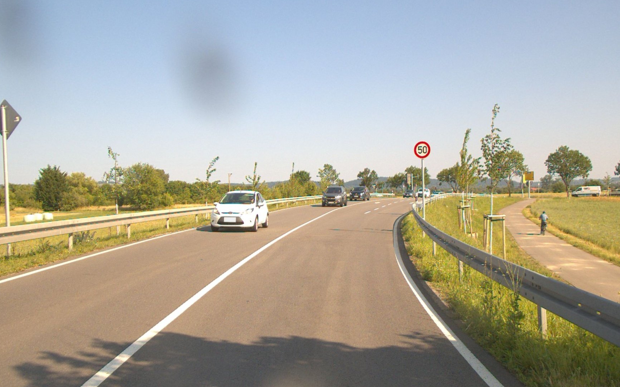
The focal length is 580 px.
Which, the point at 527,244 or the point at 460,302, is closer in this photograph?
the point at 460,302

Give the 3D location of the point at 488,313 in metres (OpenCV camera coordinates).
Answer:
(2.05, 1.31, 6.60)

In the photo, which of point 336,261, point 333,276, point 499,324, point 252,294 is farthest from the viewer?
point 336,261

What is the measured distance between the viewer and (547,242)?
3435cm

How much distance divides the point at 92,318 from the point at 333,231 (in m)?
15.1

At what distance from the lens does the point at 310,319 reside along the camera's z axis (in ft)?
22.6

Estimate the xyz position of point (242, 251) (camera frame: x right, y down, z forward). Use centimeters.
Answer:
(-164, 137, 1413)

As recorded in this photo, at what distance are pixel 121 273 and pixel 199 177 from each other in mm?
29485

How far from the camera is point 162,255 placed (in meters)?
13.1

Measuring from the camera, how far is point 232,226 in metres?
21.5

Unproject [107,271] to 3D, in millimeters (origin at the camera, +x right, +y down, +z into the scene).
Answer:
(-3682, 1352, 10536)

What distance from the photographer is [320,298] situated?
822 cm

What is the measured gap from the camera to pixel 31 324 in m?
6.42

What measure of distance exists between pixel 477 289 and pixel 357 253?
600 centimetres

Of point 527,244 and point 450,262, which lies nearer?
point 450,262

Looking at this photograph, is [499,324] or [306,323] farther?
[306,323]

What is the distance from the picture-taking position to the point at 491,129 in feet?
64.9

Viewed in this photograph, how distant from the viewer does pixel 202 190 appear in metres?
39.7

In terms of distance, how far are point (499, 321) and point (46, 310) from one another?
17.9ft

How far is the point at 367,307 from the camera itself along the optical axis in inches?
303

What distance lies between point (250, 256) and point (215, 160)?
27.7 meters

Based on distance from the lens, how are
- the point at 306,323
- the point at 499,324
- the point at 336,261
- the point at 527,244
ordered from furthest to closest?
the point at 527,244, the point at 336,261, the point at 306,323, the point at 499,324

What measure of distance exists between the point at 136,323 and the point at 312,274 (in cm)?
435
